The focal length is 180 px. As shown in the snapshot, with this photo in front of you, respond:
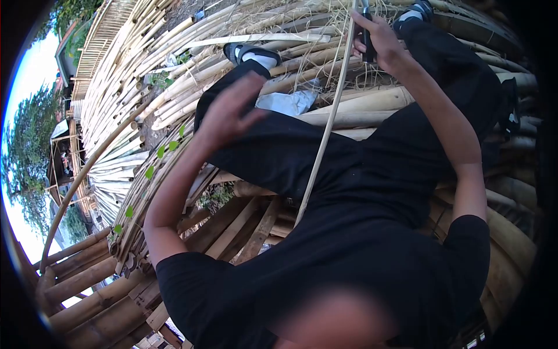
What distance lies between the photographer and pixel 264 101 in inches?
26.38

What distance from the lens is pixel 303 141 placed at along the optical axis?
0.391 meters

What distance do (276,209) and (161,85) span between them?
1.558 metres

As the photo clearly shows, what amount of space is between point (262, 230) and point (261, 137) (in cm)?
31.9

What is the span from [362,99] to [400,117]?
0.161 metres

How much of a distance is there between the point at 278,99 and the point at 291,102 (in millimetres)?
56

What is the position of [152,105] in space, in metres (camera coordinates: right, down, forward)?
(-1.059, -0.532, 1.201)

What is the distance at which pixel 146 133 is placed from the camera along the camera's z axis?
5.150 feet

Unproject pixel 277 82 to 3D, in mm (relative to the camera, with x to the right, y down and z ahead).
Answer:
(10, -364, 707)

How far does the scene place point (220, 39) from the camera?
0.768 meters

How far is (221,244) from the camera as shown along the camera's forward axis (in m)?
0.530

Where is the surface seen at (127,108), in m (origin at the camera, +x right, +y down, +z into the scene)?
(-1.808, -0.712, 1.520)

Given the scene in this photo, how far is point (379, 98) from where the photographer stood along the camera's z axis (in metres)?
0.432

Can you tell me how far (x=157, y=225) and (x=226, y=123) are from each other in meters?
0.247

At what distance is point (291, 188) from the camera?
43.5 cm

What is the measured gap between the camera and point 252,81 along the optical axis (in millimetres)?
335

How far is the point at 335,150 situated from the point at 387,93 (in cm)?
27.4

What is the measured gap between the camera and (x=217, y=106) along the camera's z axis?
327mm
